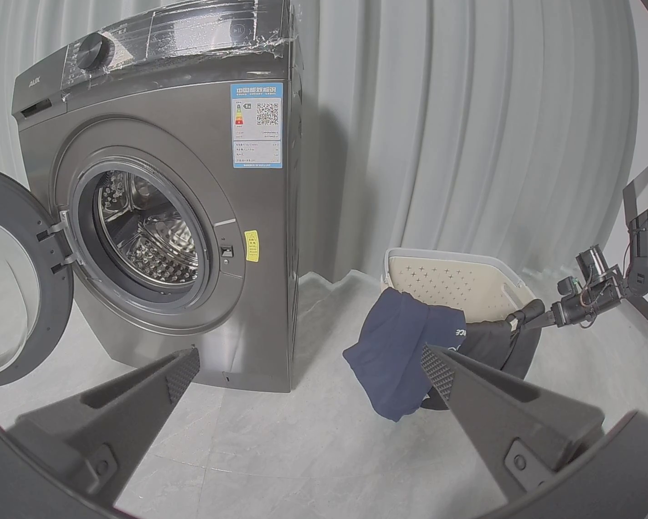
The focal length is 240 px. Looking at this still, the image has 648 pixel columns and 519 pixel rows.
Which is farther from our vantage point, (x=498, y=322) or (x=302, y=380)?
(x=302, y=380)

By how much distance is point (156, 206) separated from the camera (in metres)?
0.610

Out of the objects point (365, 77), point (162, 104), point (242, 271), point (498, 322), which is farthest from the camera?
point (365, 77)

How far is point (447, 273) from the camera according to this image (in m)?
0.672

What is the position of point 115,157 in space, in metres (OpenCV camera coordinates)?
(-0.329, -0.153, 0.268)

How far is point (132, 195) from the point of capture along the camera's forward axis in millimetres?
590

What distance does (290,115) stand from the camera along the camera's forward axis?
264mm

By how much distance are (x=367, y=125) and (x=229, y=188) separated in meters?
0.668

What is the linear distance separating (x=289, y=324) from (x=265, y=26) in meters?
0.479

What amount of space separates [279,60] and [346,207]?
2.166 ft

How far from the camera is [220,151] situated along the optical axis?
0.273 m

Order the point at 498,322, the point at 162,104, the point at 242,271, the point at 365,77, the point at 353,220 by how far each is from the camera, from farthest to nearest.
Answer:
the point at 353,220, the point at 365,77, the point at 498,322, the point at 242,271, the point at 162,104

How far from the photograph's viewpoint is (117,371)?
1.829 feet

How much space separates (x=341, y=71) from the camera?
2.055 ft

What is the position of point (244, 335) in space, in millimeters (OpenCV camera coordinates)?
(-160, 159, 464)

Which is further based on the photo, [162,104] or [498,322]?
[498,322]

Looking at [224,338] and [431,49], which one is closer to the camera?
[224,338]

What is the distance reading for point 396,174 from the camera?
2.733ft

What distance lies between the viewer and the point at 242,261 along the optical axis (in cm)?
37.1

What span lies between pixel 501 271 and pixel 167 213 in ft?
3.308

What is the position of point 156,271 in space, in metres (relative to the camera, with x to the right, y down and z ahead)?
(-0.419, 0.040, 0.513)

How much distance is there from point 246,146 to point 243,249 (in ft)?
0.518

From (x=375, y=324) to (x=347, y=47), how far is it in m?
0.806
